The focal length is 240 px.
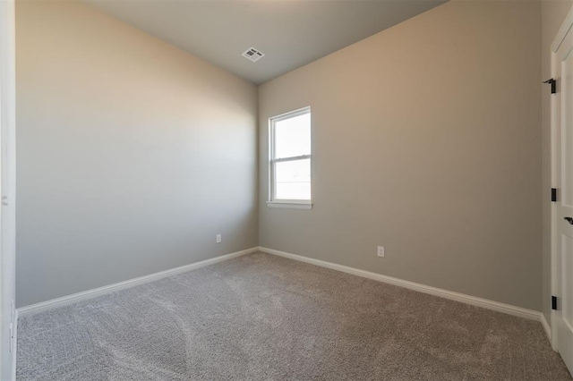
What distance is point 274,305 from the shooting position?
2.19m

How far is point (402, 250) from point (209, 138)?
2.84 m

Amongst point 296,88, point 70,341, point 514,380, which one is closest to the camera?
point 514,380

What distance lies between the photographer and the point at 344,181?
10.0ft

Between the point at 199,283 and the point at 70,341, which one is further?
the point at 199,283

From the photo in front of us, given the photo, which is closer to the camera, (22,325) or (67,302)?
(22,325)

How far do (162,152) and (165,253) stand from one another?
123cm

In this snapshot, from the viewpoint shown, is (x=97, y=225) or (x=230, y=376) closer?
(x=230, y=376)

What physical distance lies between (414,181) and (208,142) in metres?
2.66

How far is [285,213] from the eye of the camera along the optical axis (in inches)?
145

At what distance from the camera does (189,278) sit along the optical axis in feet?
9.33

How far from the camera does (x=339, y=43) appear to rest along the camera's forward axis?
9.66 ft

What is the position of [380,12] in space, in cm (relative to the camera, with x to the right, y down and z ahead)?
(96, -181, 244)

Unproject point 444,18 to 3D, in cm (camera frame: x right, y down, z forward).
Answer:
(153, -167, 233)

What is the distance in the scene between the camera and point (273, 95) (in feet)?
12.5

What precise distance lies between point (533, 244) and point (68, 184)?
4086 mm

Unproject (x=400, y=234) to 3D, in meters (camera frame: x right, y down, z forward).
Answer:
(1.24, 0.48, 2.61)

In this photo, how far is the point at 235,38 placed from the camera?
2.86 metres

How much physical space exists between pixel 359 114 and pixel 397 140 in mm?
582

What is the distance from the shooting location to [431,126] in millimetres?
2404

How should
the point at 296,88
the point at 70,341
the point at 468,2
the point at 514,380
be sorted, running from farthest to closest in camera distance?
1. the point at 296,88
2. the point at 468,2
3. the point at 70,341
4. the point at 514,380

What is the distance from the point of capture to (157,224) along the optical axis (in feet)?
9.36

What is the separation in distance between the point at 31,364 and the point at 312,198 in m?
2.87
